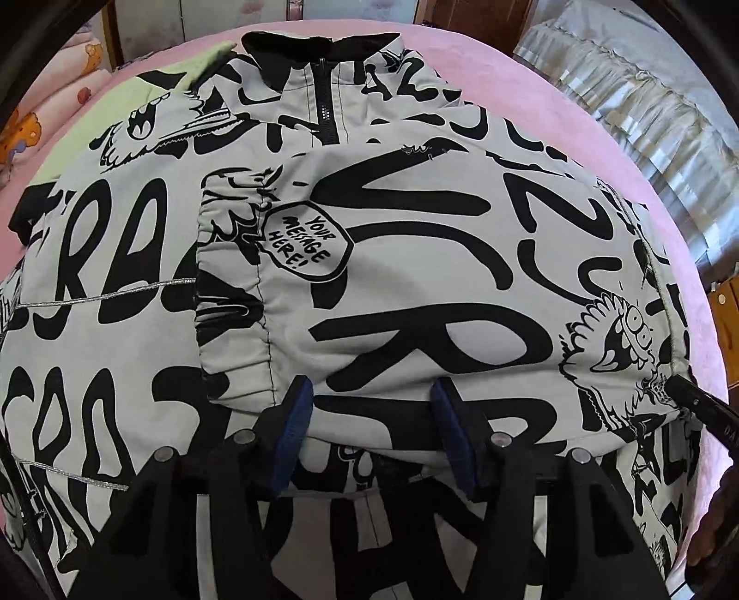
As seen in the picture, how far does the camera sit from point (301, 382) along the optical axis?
10.5cm

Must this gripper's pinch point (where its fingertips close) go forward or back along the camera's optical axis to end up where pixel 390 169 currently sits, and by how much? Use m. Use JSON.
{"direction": "forward", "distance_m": 0.028}

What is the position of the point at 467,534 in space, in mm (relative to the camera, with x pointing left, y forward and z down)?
(-44, 92, 98)

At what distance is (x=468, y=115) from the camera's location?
0.681 feet

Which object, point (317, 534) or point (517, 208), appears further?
point (517, 208)

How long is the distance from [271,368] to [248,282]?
1.54 inches

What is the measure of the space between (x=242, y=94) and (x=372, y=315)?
0.229 m

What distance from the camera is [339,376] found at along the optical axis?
4.45 inches

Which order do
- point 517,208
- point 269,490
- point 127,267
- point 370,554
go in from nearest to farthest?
1. point 269,490
2. point 370,554
3. point 127,267
4. point 517,208

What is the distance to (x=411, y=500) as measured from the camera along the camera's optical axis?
3.94 inches

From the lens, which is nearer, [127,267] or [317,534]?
[317,534]

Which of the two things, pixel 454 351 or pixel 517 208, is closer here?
pixel 454 351

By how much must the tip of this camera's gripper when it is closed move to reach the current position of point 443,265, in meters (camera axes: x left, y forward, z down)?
(-0.037, 0.003, -0.058)

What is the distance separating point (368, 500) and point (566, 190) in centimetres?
25.9

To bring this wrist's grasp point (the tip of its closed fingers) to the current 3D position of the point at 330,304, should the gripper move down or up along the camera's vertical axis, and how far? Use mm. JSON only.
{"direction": "up", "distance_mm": 38}

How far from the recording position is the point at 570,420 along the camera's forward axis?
0.348ft

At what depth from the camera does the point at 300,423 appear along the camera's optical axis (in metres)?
0.095

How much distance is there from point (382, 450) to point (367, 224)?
0.351ft

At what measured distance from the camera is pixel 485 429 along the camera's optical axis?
0.266ft

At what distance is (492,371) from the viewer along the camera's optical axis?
4.56 inches

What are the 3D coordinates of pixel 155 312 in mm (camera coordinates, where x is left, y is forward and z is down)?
(106, 112, -1)

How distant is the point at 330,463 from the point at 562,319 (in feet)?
0.453

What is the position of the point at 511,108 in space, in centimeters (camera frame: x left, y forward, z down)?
(-20.1, 28.4, -28.8)

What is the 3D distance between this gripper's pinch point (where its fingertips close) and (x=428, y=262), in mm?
66

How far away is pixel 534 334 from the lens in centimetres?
12.1

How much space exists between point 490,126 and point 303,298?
24.5cm

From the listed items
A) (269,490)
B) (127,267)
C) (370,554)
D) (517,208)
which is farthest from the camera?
(517,208)
